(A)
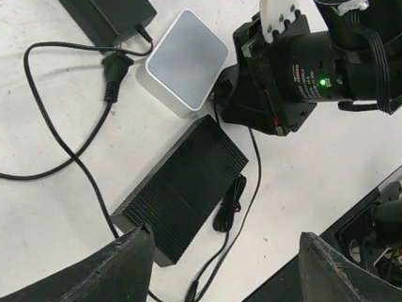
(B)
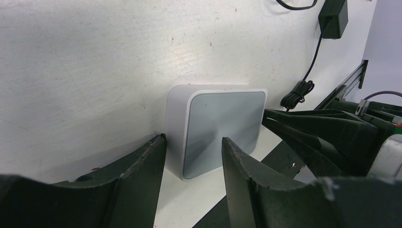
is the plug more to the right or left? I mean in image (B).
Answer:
right
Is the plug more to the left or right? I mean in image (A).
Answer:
left
